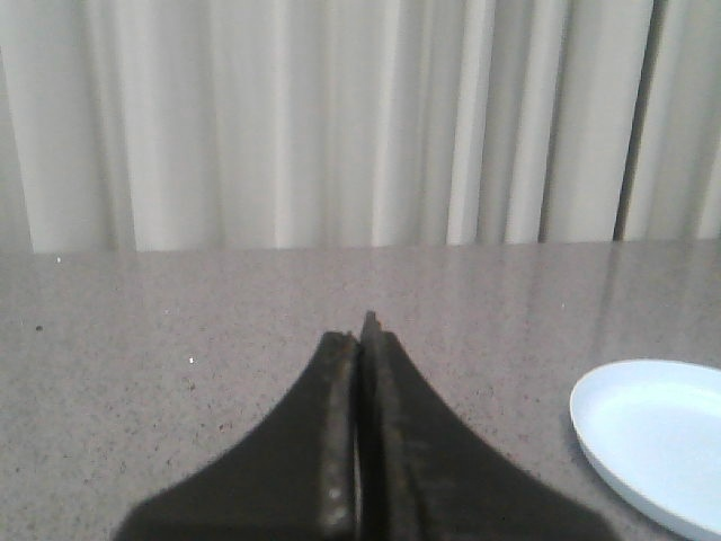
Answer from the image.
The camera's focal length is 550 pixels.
Distance of pixel [468, 301] from the lens, in mm? Depth: 606 mm.
I'd like to know which is nearer the camera: pixel [306, 398] or pixel [128, 356]. Pixel [306, 398] is in front.
Say the depth of pixel [704, 198]. [mm] I'd say 810 mm.
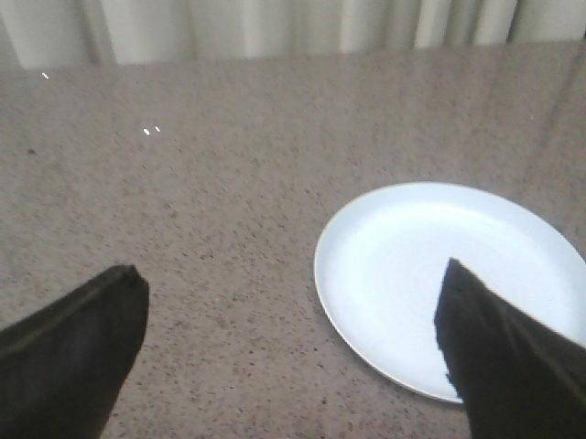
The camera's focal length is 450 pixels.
Distance of pixel [1, 358] from the lens, in mm? Depth: 64 mm.
I'd like to know which is nearer the camera: pixel [556, 302] or pixel [111, 273]. Pixel [111, 273] is in front.
Say the depth of pixel [2, 148]. [mm] I'd say 472 mm.
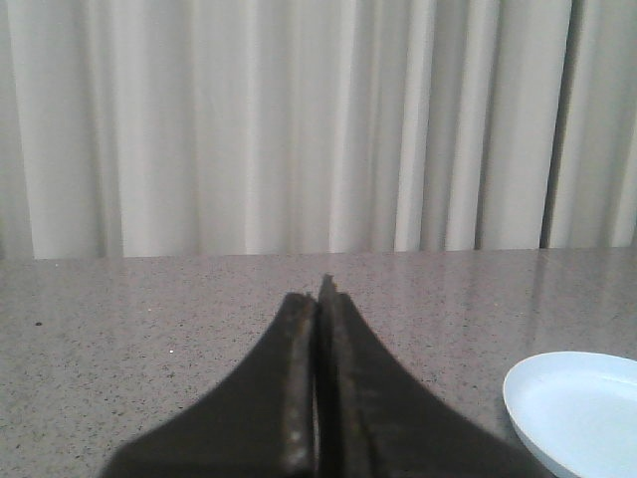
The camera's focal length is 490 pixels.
Distance of pixel [222, 165] from the lens, in mm? Depth: 738 mm.
I'd like to know which is nearer the camera: pixel [296, 406] or pixel [341, 209]. Pixel [296, 406] is in front.
Say the depth of pixel [332, 264]. [mm] I'd say 732 mm.
